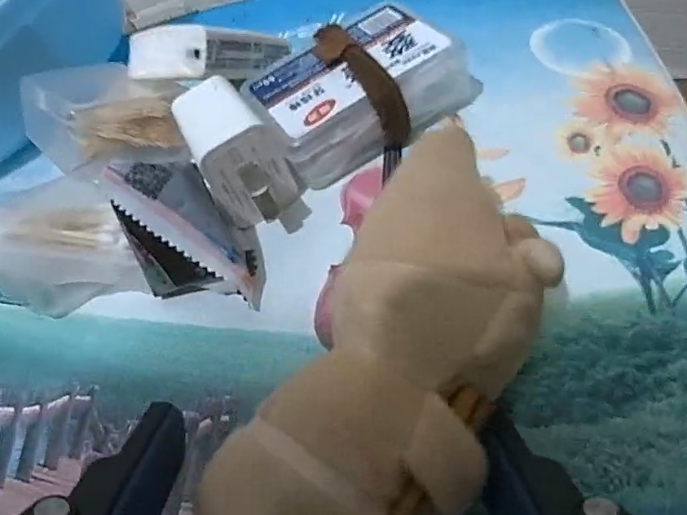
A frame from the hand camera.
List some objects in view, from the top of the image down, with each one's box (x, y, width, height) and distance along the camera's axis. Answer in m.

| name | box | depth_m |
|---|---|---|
| clear plastic box | [241, 2, 241, 187] | 0.159 |
| white power adapter | [128, 24, 161, 59] | 0.175 |
| brown hair clip | [312, 24, 100, 155] | 0.171 |
| clear bag of toothpicks | [20, 63, 170, 111] | 0.200 |
| white power adapter | [171, 76, 139, 157] | 0.152 |

